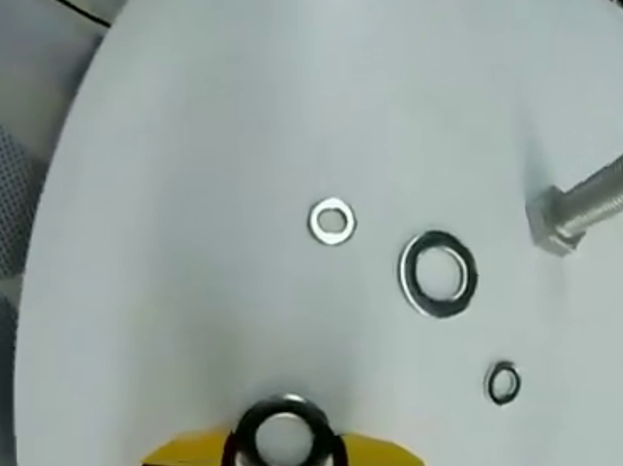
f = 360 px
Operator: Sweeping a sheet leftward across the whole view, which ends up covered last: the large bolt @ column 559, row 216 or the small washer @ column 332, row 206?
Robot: The small washer
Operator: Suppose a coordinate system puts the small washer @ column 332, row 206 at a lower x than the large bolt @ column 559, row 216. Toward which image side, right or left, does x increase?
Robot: Right
